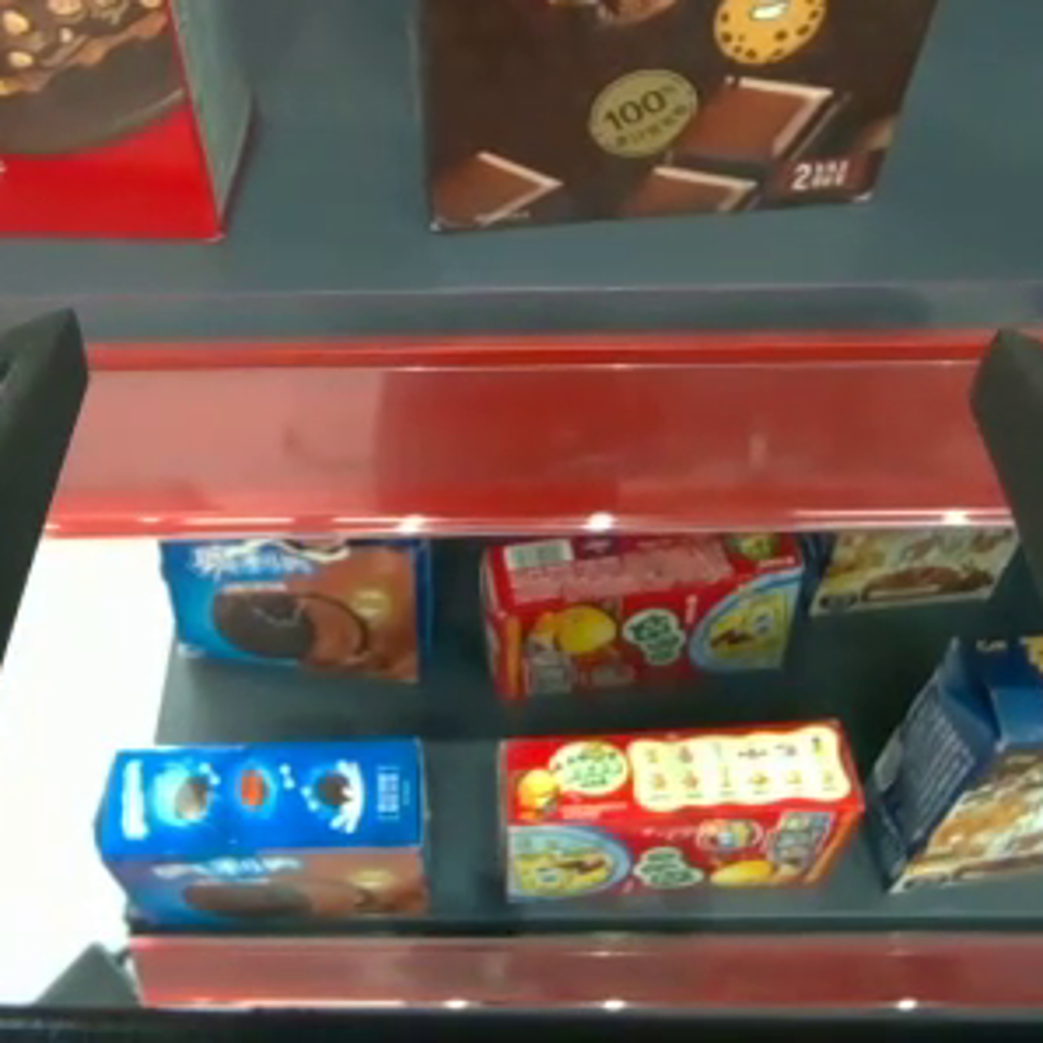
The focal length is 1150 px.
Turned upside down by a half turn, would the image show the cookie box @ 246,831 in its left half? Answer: no
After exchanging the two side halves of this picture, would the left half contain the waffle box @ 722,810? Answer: yes
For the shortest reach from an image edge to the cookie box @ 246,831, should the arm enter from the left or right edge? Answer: left
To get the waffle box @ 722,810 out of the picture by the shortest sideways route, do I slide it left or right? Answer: right
